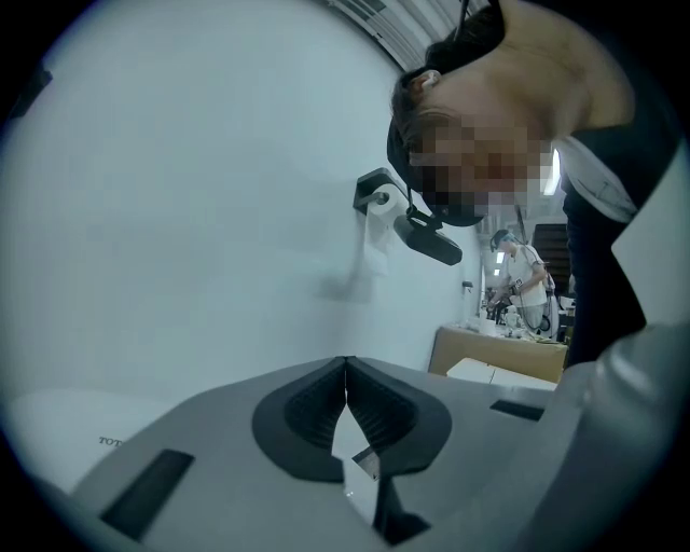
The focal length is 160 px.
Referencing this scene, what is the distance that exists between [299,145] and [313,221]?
0.190m

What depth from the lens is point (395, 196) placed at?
0.362 m

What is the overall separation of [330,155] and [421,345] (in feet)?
2.991

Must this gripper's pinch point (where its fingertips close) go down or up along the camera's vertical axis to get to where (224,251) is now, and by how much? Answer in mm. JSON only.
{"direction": "up", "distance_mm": 92}

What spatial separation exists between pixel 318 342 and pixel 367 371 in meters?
0.306

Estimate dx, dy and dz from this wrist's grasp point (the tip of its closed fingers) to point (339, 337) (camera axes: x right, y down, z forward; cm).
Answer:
(-1.8, 11.0, 29.4)

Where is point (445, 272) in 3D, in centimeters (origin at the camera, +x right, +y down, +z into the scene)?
(71.9, -1.9, 102.9)

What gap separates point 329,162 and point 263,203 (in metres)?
0.215

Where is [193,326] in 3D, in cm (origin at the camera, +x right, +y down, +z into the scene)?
(-24.1, 8.3, 20.3)

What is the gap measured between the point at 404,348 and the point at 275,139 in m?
0.827

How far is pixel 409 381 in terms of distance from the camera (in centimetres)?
6.9

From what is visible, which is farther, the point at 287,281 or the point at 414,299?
the point at 414,299

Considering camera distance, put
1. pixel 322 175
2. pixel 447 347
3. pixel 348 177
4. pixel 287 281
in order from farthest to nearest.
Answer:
pixel 447 347
pixel 348 177
pixel 322 175
pixel 287 281

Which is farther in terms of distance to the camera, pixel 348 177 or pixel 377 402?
pixel 348 177

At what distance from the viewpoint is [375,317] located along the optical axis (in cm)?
50.1

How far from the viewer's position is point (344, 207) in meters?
0.407

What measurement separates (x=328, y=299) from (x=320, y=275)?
0.060 meters

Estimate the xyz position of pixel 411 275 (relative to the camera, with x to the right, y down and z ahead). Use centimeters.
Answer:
(28.9, 0.2, 65.7)

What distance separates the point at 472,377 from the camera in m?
0.522

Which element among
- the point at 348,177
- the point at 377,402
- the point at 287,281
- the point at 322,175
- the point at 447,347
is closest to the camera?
the point at 377,402

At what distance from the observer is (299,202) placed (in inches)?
12.74

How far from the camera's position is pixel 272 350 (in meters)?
0.292

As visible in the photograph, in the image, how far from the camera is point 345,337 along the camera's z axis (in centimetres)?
42.0

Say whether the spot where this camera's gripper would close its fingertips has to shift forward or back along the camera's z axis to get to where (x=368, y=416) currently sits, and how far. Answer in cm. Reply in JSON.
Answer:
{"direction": "back", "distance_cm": 3.4}

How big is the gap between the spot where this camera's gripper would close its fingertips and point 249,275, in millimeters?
239

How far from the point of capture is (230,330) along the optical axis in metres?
0.242

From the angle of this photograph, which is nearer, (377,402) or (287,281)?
(377,402)
